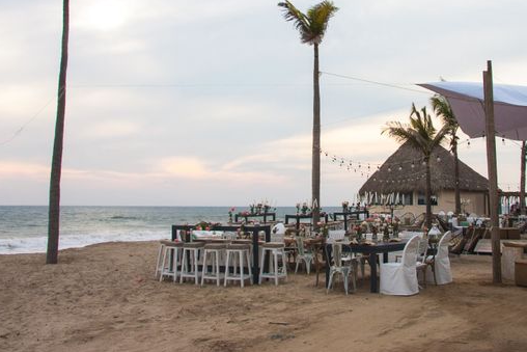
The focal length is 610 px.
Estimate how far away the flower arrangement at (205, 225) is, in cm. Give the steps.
Opposite edges: (195, 224), (217, 225)
True span ≈ 39.1 cm
Apparent span = √((217 - 195)² + (225 - 224)²) = 22 px
Distance from the camera = focal length · true span / apparent span = 610 · 39.1 / 22 = 1084.1 cm
